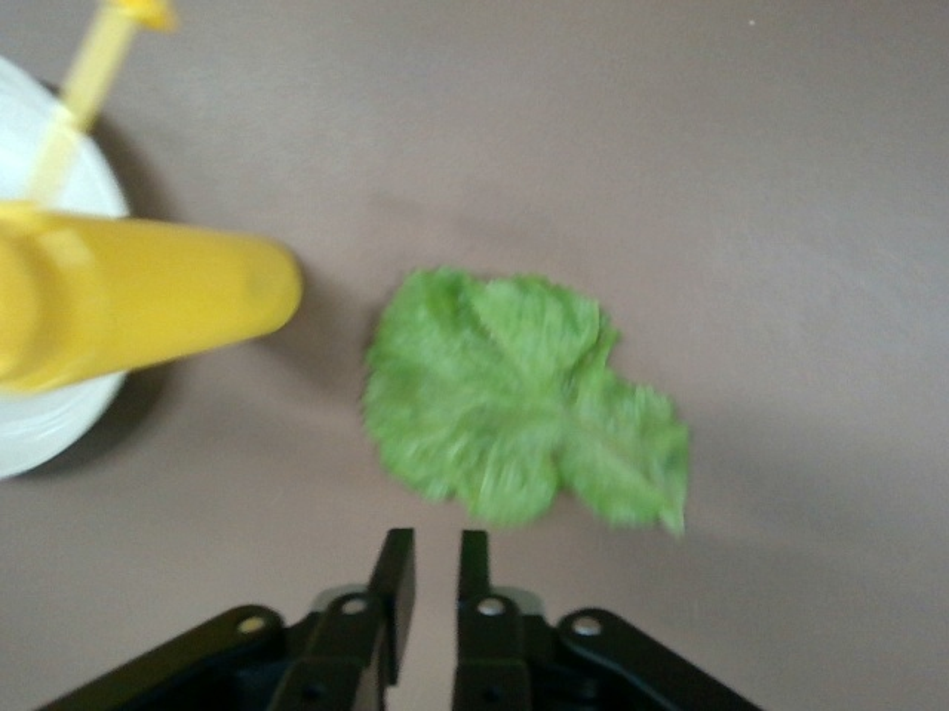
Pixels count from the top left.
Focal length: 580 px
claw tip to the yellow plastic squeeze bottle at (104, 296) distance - 0.112 m
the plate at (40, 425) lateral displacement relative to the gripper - left by 0.202 m
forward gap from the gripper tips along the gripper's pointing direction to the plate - 0.118 m
